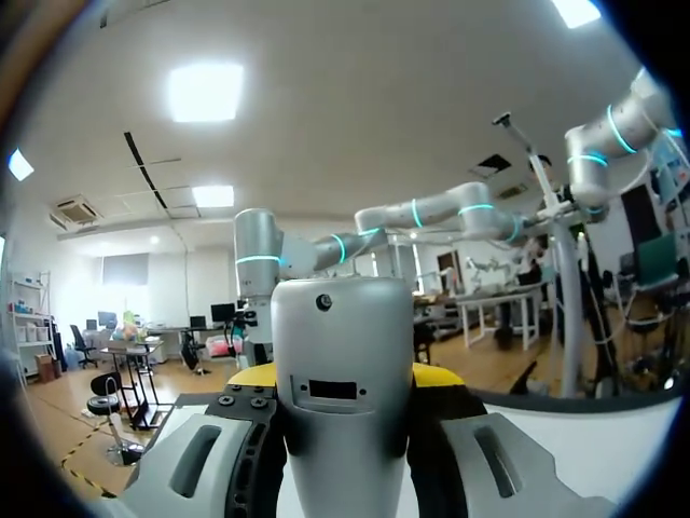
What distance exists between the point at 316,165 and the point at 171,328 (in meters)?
4.17

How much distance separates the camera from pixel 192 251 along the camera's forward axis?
4000 mm

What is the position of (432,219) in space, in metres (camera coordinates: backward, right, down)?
(-0.711, 0.272, -0.157)

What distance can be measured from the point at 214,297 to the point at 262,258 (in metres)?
4.55

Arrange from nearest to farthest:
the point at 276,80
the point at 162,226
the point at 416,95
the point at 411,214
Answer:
the point at 411,214 < the point at 276,80 < the point at 416,95 < the point at 162,226

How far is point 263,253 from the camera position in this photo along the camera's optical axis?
0.44 meters

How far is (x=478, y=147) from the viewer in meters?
2.29

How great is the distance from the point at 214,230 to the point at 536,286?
18.562 ft

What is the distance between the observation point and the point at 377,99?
1.62 metres

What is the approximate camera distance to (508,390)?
4.586ft

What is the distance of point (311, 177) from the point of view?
9.350 ft

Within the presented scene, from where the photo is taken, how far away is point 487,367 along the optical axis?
2.02 m

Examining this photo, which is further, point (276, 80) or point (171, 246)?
point (171, 246)

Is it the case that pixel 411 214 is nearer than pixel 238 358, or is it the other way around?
pixel 238 358

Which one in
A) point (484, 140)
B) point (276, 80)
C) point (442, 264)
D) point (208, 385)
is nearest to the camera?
point (276, 80)

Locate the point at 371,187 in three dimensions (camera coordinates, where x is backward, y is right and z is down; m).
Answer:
(-3.340, 0.319, -1.221)

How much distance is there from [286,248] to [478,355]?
2.97 meters

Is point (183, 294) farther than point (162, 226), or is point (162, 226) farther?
point (183, 294)

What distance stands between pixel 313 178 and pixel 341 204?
3.315ft

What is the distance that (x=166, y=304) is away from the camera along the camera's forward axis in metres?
3.54

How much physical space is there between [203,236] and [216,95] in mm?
3287

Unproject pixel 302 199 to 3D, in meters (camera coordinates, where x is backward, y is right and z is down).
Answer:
(-3.427, -0.756, -1.067)

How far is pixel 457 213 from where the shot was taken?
66.1cm
